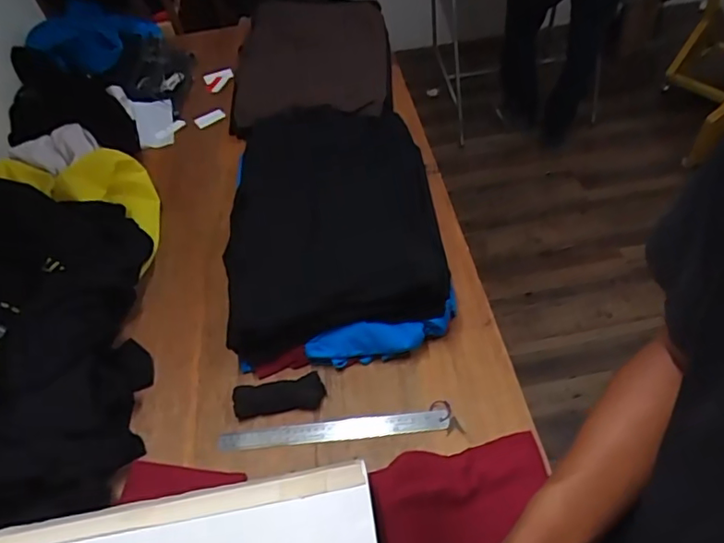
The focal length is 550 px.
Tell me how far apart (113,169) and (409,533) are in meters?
0.82

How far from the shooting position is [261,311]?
0.79m

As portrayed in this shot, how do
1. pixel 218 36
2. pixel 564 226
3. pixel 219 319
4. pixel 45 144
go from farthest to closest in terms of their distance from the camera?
pixel 564 226 > pixel 218 36 > pixel 45 144 > pixel 219 319

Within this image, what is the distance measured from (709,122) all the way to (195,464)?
7.186 ft

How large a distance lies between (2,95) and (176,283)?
2.251 ft

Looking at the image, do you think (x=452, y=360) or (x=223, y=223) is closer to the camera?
(x=452, y=360)

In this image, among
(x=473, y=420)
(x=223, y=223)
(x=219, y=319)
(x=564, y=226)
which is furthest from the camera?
(x=564, y=226)

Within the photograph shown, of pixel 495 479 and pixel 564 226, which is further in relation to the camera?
pixel 564 226

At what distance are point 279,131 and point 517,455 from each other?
73.5cm

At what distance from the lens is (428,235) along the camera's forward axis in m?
0.96

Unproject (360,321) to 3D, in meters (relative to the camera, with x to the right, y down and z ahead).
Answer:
(-0.001, 0.075, 0.820)

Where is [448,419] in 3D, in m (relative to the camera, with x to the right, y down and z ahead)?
(0.122, 0.209, 0.765)

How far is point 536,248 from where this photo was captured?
1.98 metres

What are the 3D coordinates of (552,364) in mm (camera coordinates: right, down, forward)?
(585, 284, 1638)

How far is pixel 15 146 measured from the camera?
118.8 centimetres

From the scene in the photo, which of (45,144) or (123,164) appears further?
(45,144)

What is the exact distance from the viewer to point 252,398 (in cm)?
81.0

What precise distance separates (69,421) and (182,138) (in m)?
0.70

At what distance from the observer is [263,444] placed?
2.549 ft

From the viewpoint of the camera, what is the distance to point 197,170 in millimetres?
1194

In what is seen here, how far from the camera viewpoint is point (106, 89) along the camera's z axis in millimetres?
1285

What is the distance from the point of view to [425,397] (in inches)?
31.06

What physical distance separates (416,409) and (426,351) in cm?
9.5
